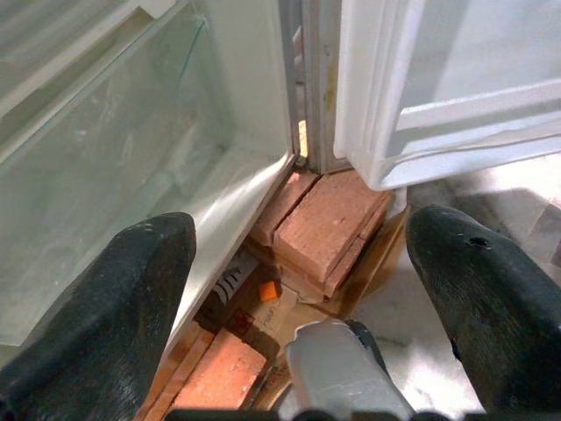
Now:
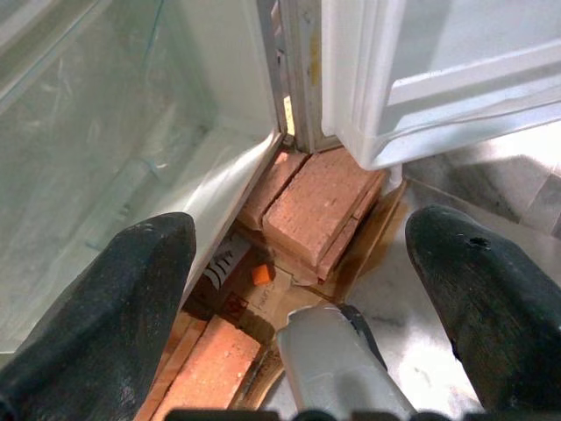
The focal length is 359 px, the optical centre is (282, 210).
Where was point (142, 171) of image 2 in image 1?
[166, 183]
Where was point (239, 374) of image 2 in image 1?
[244, 388]
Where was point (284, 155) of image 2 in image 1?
[296, 176]
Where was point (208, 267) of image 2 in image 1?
[217, 283]
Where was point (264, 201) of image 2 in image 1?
[276, 217]
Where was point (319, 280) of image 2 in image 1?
[325, 298]
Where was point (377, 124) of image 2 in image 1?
[386, 145]
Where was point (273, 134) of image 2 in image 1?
[288, 155]
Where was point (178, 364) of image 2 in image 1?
[184, 375]
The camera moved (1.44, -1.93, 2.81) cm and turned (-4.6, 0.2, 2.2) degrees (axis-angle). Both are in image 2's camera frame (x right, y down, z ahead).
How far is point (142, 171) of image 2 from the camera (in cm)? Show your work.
Same point in image 1: (166, 183)
Lens distortion: small
Without the rotation = (166, 183) rotated by (4.6, -0.2, -2.2) degrees = (162, 158)
Shift in x = 162 - 142 = 20 px
Pixels from centre = 162 - 282 = -120 px
Depth = (focal length * move right - pixels from centre * move ahead) / shift = (359 * 1.44 - (-120) * 2.81) / 20 = (516.96 - (-337.2)) / 20 = 854.16 / 20 = 42.7 cm
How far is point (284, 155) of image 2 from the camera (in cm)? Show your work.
Same point in image 1: (296, 176)
Lens distortion: small
Without the rotation = (296, 176) rotated by (4.6, -0.2, -2.2) degrees = (293, 146)
Shift in x = 293 - 284 = 9 px, too small to triangulate
Depth by eye: about 54.0 cm
